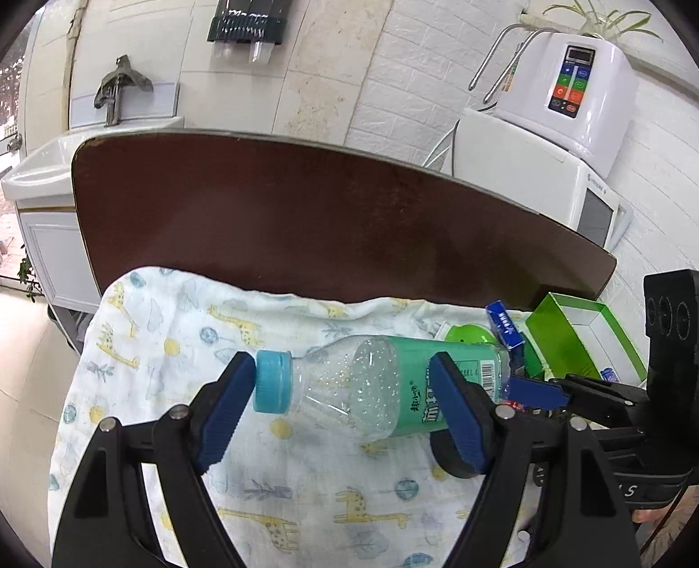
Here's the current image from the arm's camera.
range to point (450, 475) - 18.1 cm.
point (481, 85) camera range - 58.2 cm.
point (481, 85) / point (279, 483) distance - 94.9 cm.
point (161, 471) depth (from camera) - 4.5 cm.
point (304, 435) compared to point (529, 106), nearer - Point (304, 435).
camera range to point (333, 68) - 51.6 cm.
point (279, 483) camera range - 15.2 cm.
